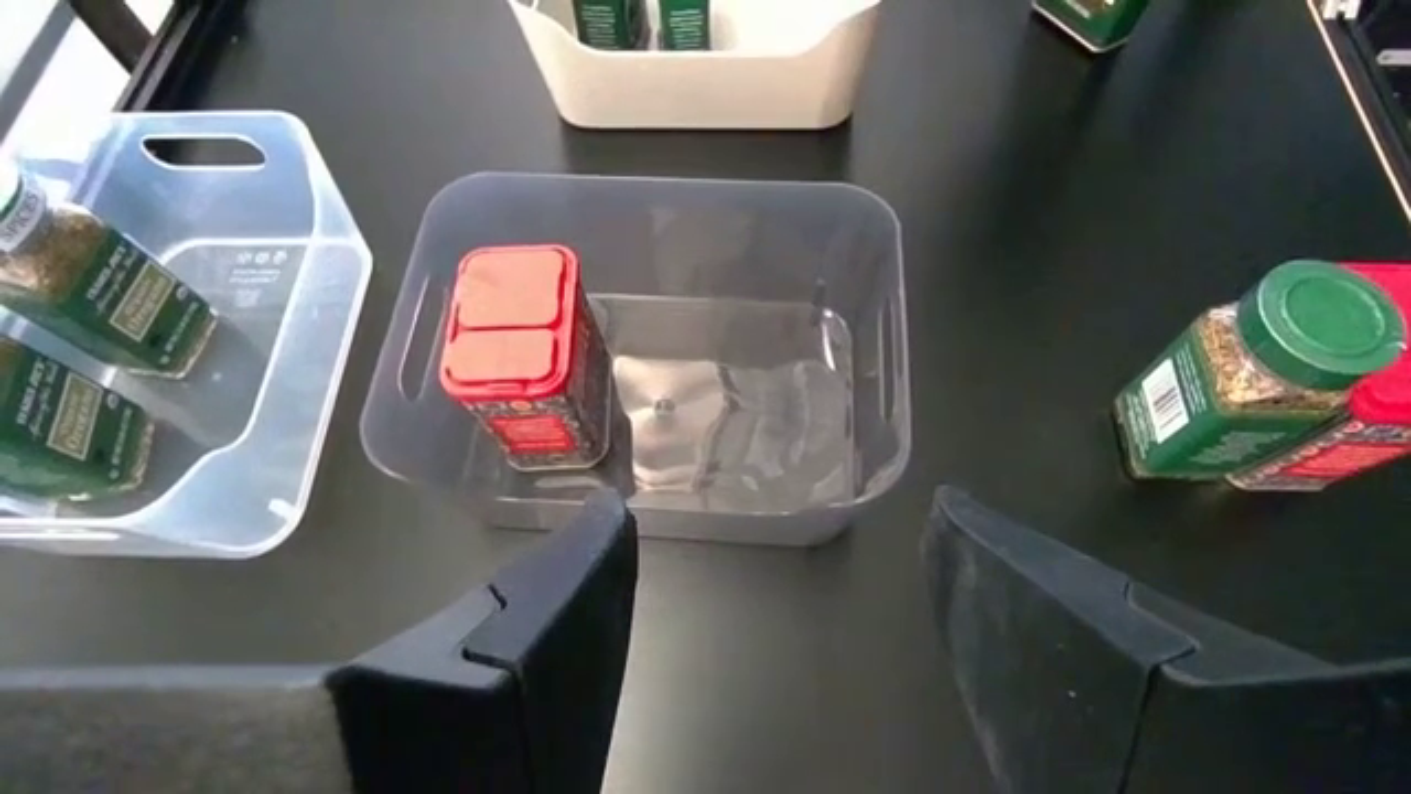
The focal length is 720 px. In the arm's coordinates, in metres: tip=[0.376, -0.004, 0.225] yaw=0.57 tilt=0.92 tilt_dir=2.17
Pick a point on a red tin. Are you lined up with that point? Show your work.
Red tin: pixel (519, 351)
Where the gripper would land, going straight down: (765, 731)
Offset right in the image ≈ -0.086 m
Offset up in the image ≈ 0.114 m
Image right, in the arm's axes = (cos(yaw), sin(yaw)) = (cos(0.57), sin(0.57)) = (0.842, 0.540)
Image up, in the arm's axes = (-sin(yaw), cos(yaw)) = (-0.540, 0.842)
Move = offset right × image right + offset up × image up = -0.086 × (0.842, 0.540) + 0.114 × (-0.540, 0.842) = (-0.134, 0.050) m
Goal = tip + move = (0.376, -0.004) + (-0.134, 0.050) = (0.242, 0.046) m
Distance to move = √((-0.134)² + 0.050²) = 0.143 m
Lined up (within 0.02 m)? 0.143 ≥ 0.02, so no
